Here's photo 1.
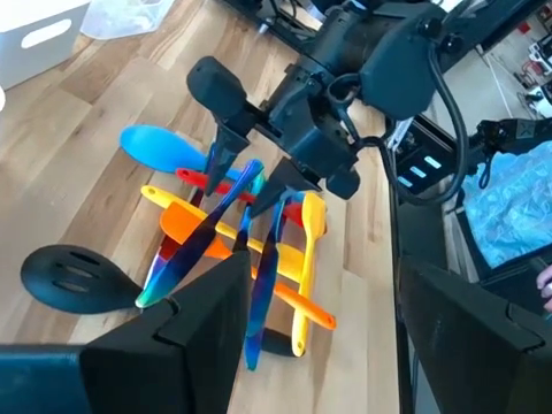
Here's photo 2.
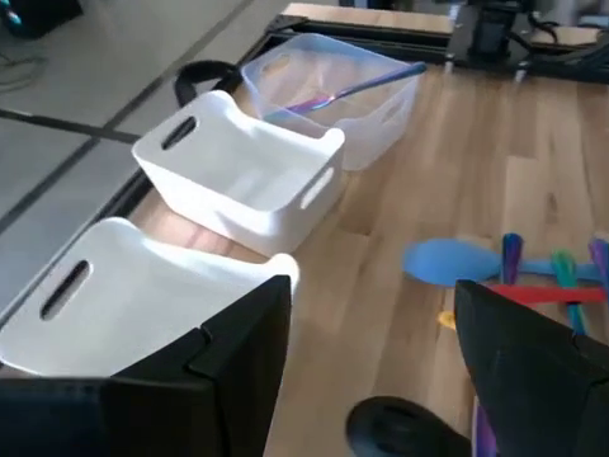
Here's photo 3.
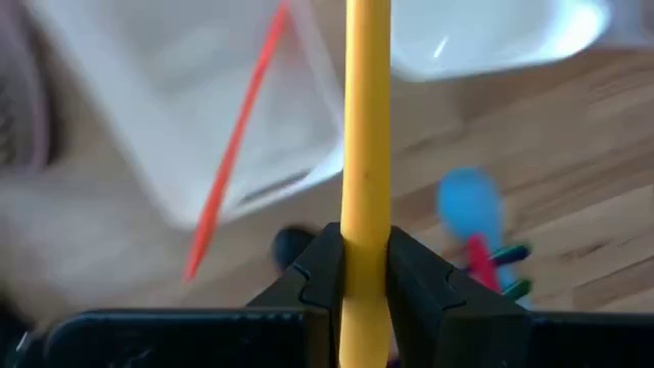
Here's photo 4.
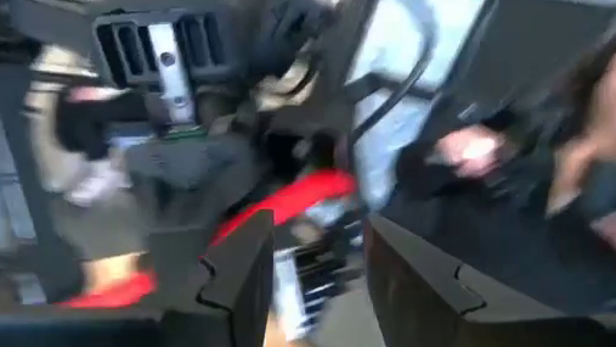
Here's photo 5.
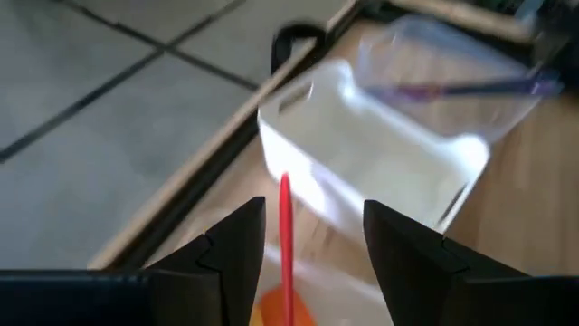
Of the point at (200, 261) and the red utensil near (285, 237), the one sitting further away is the red utensil near (285, 237).
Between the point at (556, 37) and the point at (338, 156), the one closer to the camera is the point at (338, 156).
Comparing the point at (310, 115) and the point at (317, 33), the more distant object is the point at (317, 33).
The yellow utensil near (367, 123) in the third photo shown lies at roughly 9.1 cm from the camera.
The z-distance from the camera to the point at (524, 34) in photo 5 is 55.7 cm.
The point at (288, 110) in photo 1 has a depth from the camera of 32.0 cm.
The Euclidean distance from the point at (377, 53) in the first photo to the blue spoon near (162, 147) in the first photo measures 26.4 cm.
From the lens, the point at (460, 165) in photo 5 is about 29.7 cm away.
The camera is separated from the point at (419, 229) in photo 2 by 43.5 cm.
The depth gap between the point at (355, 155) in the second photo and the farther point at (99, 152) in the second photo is 159.4 cm.
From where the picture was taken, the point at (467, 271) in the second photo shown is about 38.6 cm away.
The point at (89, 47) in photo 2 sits 288.3 cm from the camera.
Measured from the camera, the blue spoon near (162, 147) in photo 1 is 42.5 cm away.
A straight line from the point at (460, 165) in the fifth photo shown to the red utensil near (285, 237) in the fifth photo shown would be 20.0 cm long.
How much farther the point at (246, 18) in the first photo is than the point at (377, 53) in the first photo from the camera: 42.5 cm.
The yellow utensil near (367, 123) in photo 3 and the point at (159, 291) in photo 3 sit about 32.5 cm from each other.
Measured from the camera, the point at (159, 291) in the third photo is 33.1 cm away.
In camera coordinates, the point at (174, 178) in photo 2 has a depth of 41.4 cm.
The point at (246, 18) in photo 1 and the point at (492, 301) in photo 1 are 71.3 cm apart.
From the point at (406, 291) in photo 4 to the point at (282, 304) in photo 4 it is 66.5 cm.
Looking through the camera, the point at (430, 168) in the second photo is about 49.5 cm away.
